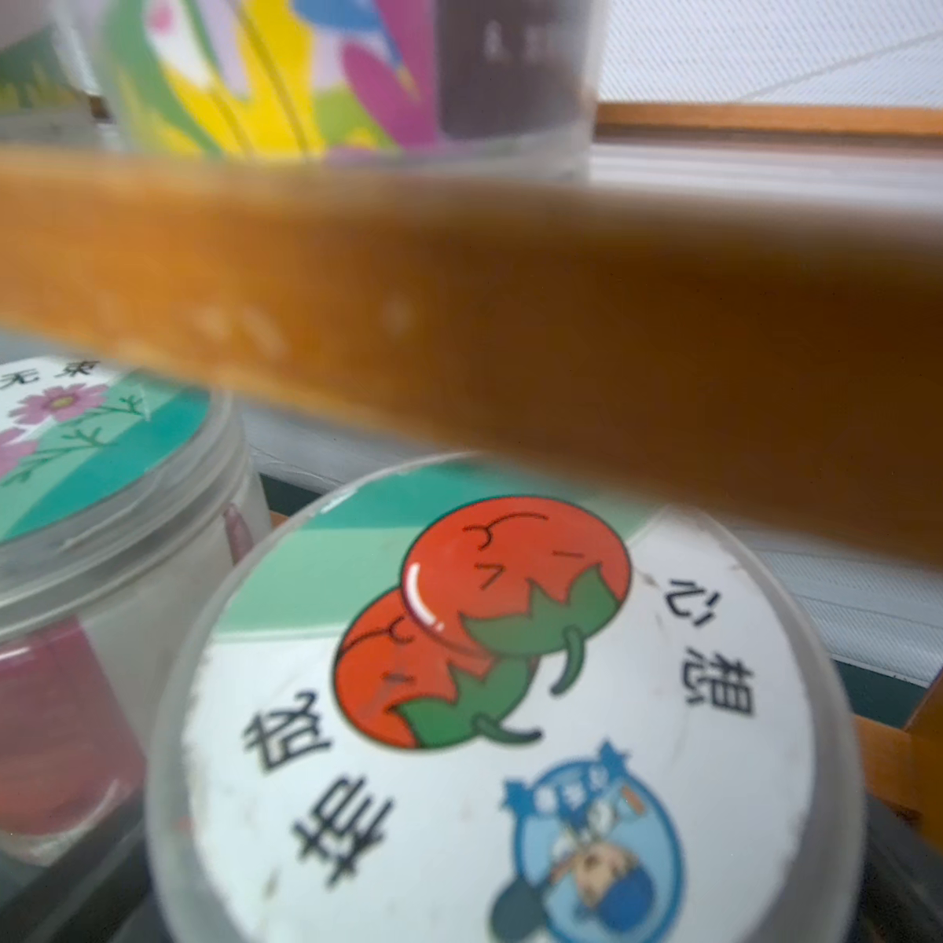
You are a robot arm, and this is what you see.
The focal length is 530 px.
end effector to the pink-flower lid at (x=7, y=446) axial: 31 mm.
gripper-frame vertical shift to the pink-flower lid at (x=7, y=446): Up 43 mm.
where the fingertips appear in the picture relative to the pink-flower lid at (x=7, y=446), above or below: Below.
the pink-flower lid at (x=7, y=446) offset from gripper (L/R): Left 97 mm.
